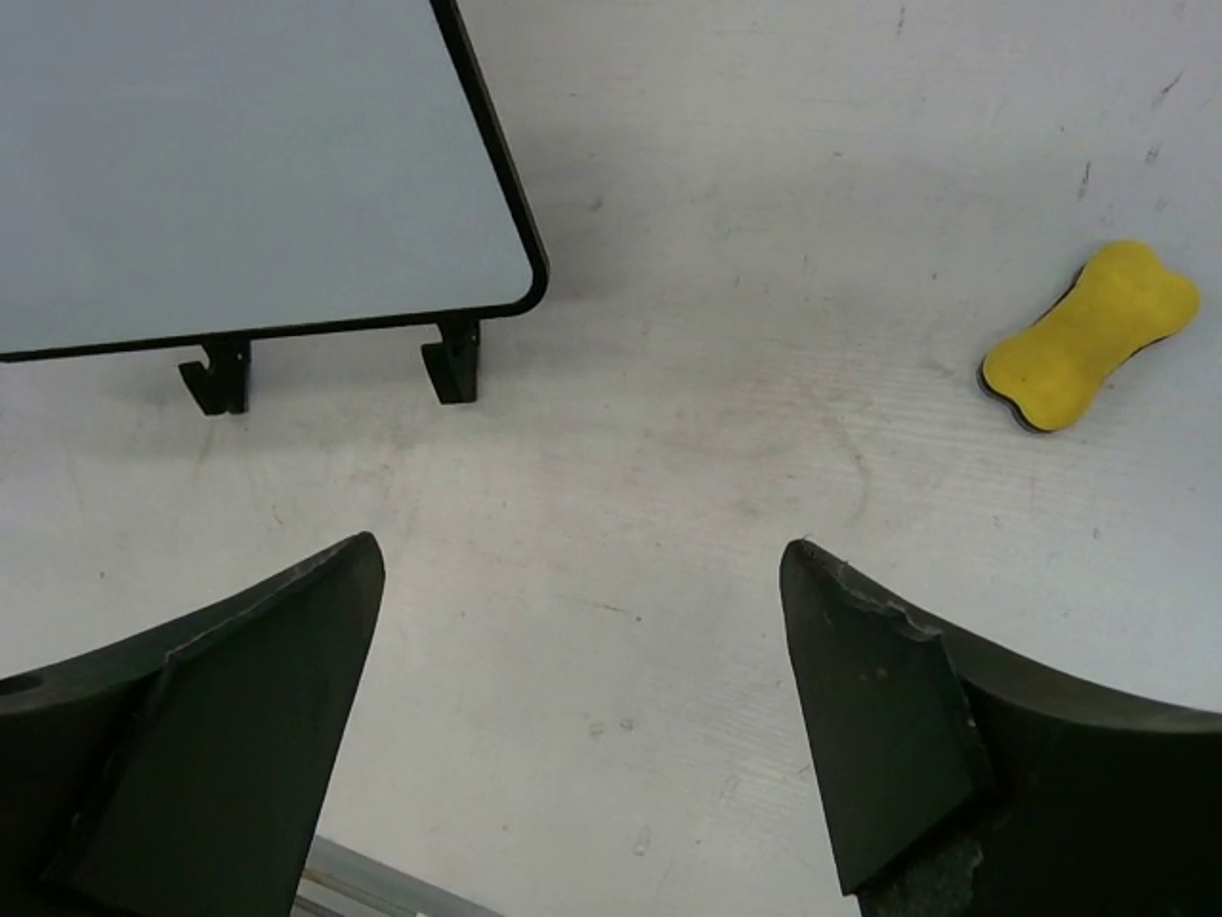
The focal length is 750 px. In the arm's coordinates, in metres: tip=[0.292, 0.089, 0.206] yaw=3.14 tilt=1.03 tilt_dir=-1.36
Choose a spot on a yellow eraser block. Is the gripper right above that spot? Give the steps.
Yellow eraser block: at (1127, 304)
Going straight down, the gripper lands at: (738, 551)
Error right in the image: about 0.147 m
Error up in the image: about 0.090 m
Image right, in the arm's axes = (cos(yaw), sin(yaw)) = (cos(3.14), sin(3.14)) = (-1.000, 0.002)
Image up, in the arm's axes = (-sin(yaw), cos(yaw)) = (-0.002, -1.000)
Move = error right * image right + error up * image up = 0.147 * (-1.000, 0.002) + 0.090 * (-0.002, -1.000) = (-0.147, -0.090) m
New position = tip + move = (0.292, 0.089) + (-0.147, -0.090) = (0.145, -0.001) m
Distance to move = sqrt((-0.147)^2 + (-0.090)^2) = 0.172 m
Lined up (within 0.02 m)? 0.172 >= 0.02, so no
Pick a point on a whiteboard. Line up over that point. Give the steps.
Whiteboard: at (252, 167)
Going straight down, the gripper lands at: (738, 551)
Error right in the image: about -0.141 m
Error up in the image: about 0.130 m
Image right, in the arm's axes = (cos(yaw), sin(yaw)) = (cos(3.14), sin(3.14)) = (-1.000, 0.002)
Image up, in the arm's axes = (-sin(yaw), cos(yaw)) = (-0.002, -1.000)
Move = error right * image right + error up * image up = -0.141 * (-1.000, 0.002) + 0.130 * (-0.002, -1.000) = (0.141, -0.130) m
New position = tip + move = (0.292, 0.089) + (0.141, -0.130) = (0.433, -0.041) m
Distance to move = sqrt(0.141^2 + (-0.130)^2) = 0.192 m
Already lined up (within 0.02 m)? 0.192 >= 0.02, so no
